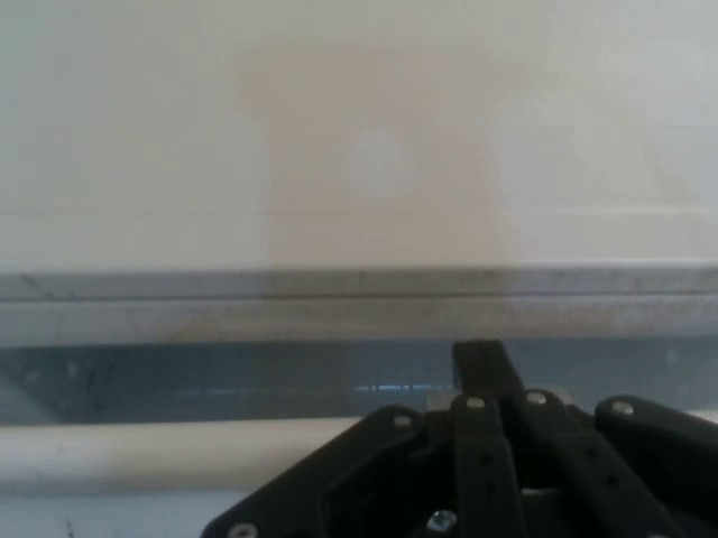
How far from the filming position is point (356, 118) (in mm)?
242

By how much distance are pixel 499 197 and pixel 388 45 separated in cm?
8.2

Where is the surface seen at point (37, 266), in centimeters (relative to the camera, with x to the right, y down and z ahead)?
(-9.7, -0.1, 20.6)

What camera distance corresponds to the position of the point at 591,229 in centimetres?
21.6

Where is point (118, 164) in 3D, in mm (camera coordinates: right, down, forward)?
(-81, -35, 229)

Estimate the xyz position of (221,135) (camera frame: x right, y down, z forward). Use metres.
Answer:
(-0.048, -0.046, 0.237)

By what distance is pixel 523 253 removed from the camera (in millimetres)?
211

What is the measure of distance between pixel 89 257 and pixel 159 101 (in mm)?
68

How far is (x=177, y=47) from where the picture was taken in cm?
25.8

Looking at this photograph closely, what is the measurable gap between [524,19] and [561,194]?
3.51 inches

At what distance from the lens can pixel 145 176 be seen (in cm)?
22.7

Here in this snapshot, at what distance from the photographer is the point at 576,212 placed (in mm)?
219

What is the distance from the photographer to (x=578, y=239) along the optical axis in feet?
0.701

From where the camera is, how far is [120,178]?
0.740 feet

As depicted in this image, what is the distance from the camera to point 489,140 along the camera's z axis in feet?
0.776

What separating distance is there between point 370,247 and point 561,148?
0.078 metres

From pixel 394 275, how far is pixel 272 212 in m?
0.045

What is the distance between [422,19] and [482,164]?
0.077 m
